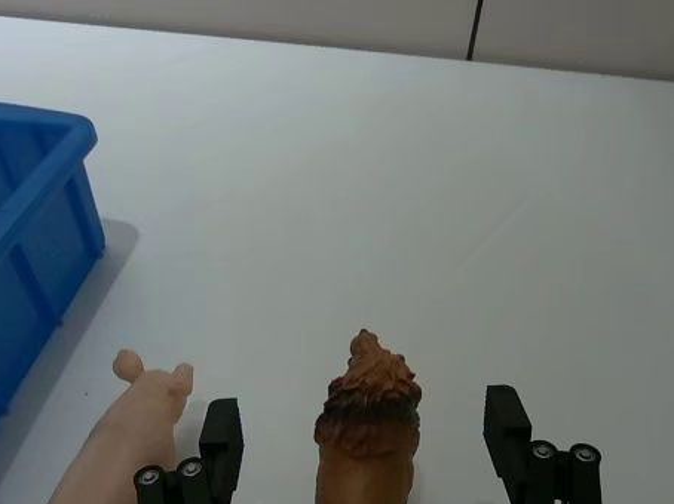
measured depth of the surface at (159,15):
50.6 cm.
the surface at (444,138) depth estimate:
40.1 cm.
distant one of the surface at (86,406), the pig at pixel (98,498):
The surface at (86,406).
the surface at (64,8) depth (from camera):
51.1 cm.
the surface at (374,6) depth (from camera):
47.5 cm.
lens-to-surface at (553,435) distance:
24.7 cm.
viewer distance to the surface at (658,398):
26.2 cm.
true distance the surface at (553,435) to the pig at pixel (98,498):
18.0 cm.
